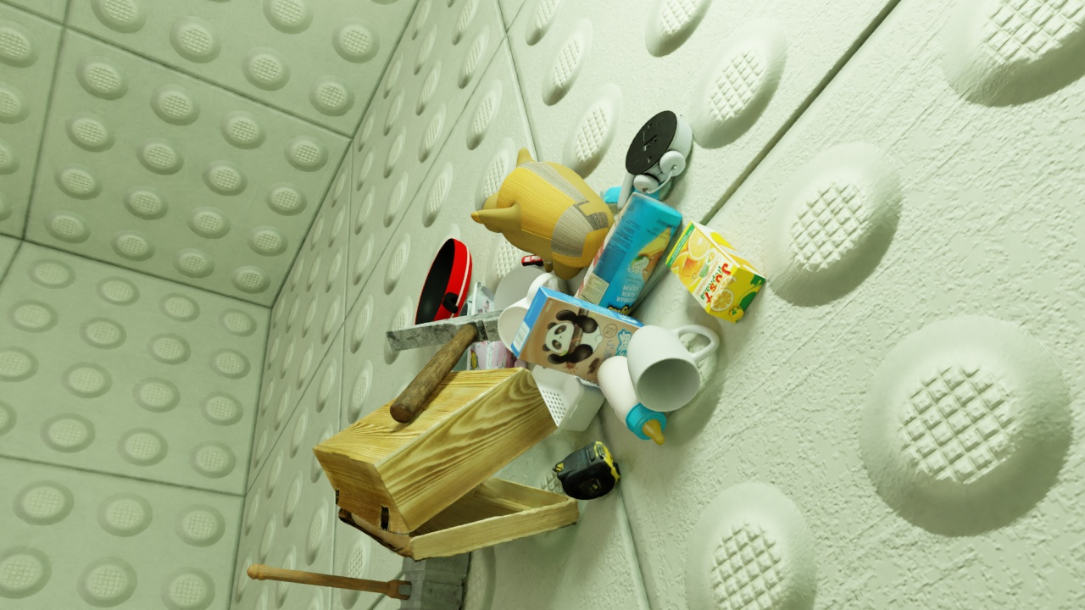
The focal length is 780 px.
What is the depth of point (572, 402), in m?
1.016
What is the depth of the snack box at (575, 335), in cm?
95.0
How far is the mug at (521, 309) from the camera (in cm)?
109.9
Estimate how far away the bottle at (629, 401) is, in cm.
89.9
